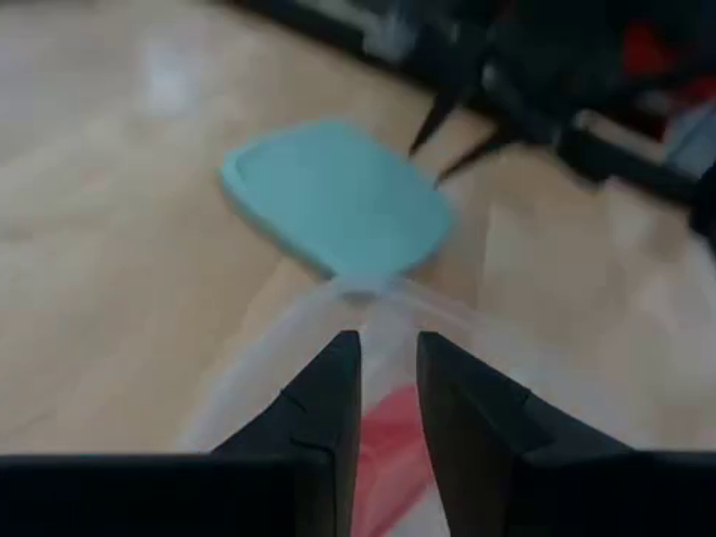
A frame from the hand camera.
Comparing pixel (61, 221) and pixel (527, 275), the more distant object is pixel (527, 275).
From the viewpoint of this photo, pixel (63, 57) is 382 mm away.
The straight-line distance between pixel (32, 151) and pixel (61, 221) is 68 mm.
The distance from the camera to pixel (140, 143) is 337 mm.
Taking depth into account, pixel (527, 275) and pixel (394, 215) are 113 mm apart.
The photo places pixel (394, 215) at a depth of 375 mm.
The distance from the camera to pixel (385, 252) is 340 mm.
From the viewpoint of this photo, pixel (32, 151) is 296 mm away.
